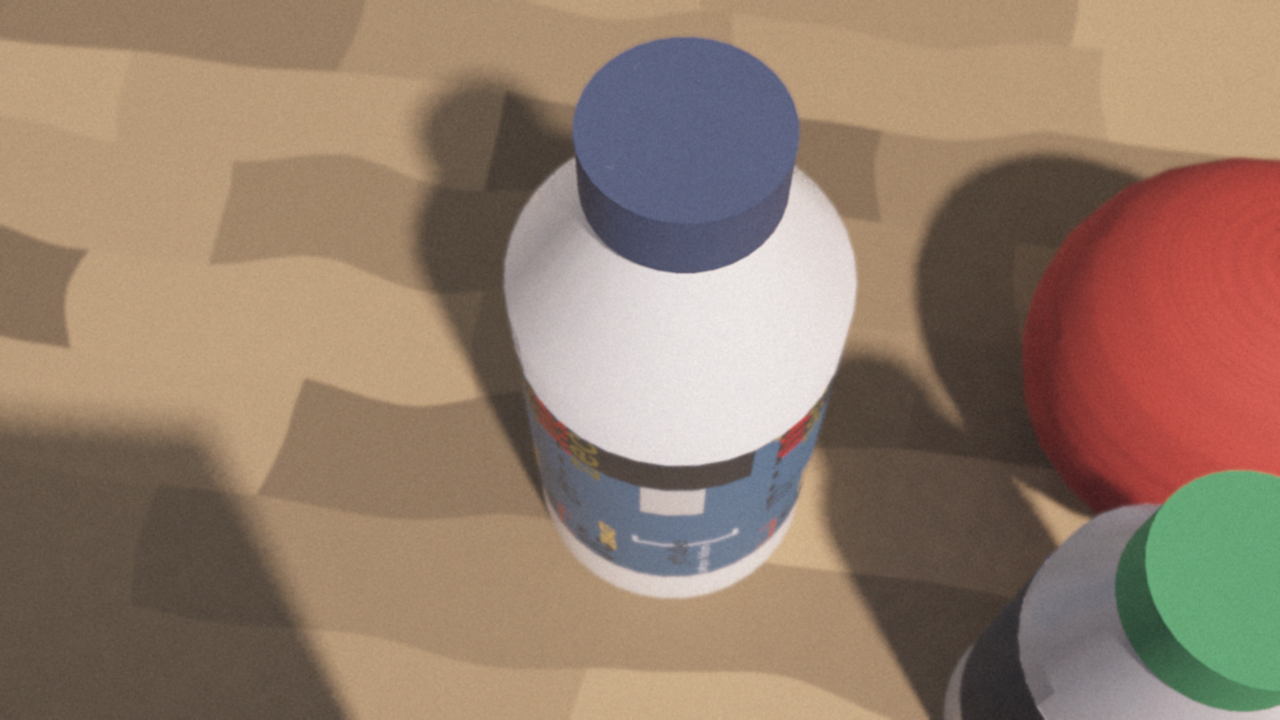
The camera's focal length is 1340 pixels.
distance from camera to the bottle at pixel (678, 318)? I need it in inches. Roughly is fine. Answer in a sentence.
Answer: The depth of the bottle at pixel (678, 318) is 7 inches.
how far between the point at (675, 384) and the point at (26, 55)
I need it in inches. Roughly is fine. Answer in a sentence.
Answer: The distance separating the point at (675, 384) and the point at (26, 55) is roughly 9 inches.
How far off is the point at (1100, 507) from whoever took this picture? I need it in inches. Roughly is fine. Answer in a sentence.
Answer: The estimated depth of the point at (1100, 507) from the camera is 10 inches.
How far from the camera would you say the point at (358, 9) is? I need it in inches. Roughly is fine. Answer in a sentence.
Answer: By my estimate, the point at (358, 9) is 14 inches from the camera.
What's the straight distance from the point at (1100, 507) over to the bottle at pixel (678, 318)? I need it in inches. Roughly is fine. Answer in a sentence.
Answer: The point at (1100, 507) and the bottle at pixel (678, 318) sit about 4 inches from each other.
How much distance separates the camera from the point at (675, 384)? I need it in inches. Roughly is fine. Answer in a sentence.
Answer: From the lens, the point at (675, 384) is about 8 inches away.
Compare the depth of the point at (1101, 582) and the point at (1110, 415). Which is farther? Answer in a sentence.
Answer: Given the point at (1101, 582) and the point at (1110, 415), the farther one from the lens is the point at (1110, 415).
